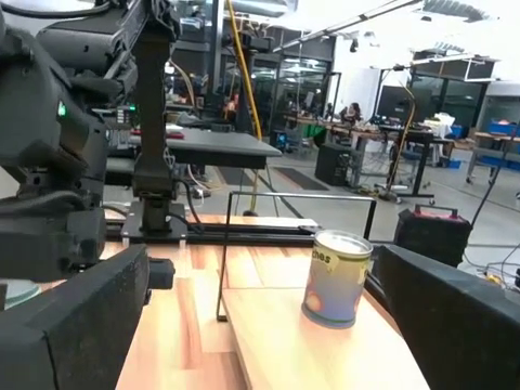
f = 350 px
Does the can located at (x=340, y=258) appear on the left or right relative to the tool tip?
right

How far up or down in the gripper frame must the TCP shift to be aligned with the can located at (x=340, y=258), in inches? Count up as positive.
-6

if the hand moves 20 in straight ahead, does it still fall short of the can located at (x=340, y=258)
(Y/N)
N

